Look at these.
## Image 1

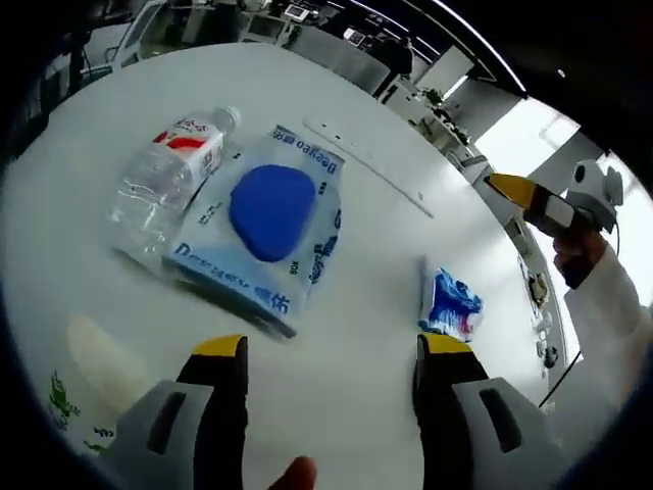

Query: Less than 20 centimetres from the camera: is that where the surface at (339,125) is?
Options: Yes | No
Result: No
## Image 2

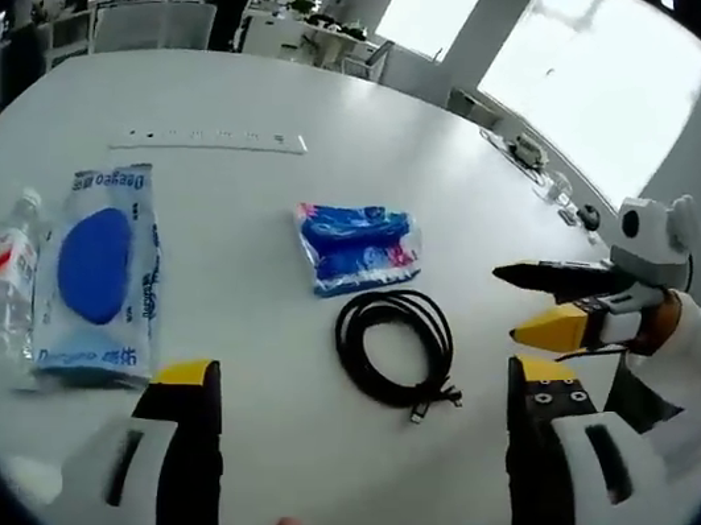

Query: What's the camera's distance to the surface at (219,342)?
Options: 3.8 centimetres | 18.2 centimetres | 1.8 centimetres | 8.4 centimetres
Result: 18.2 centimetres
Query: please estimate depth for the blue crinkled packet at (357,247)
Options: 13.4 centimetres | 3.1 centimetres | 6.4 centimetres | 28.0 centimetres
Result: 28.0 centimetres
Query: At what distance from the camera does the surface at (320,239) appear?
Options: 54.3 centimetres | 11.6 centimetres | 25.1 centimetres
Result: 25.1 centimetres
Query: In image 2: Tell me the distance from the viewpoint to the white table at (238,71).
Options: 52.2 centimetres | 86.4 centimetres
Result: 52.2 centimetres
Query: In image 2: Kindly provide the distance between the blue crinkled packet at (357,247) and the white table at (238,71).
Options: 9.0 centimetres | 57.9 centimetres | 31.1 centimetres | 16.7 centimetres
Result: 57.9 centimetres
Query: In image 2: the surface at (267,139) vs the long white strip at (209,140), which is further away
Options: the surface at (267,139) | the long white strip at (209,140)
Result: the surface at (267,139)
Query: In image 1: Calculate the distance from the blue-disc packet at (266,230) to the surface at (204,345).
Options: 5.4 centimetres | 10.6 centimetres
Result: 10.6 centimetres
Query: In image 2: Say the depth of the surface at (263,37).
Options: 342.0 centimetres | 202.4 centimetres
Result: 202.4 centimetres
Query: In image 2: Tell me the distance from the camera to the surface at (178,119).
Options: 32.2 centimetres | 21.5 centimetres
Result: 32.2 centimetres
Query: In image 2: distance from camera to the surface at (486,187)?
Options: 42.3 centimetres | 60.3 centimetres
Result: 60.3 centimetres
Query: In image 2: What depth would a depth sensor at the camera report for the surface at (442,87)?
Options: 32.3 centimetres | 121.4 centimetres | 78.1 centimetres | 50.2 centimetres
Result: 121.4 centimetres
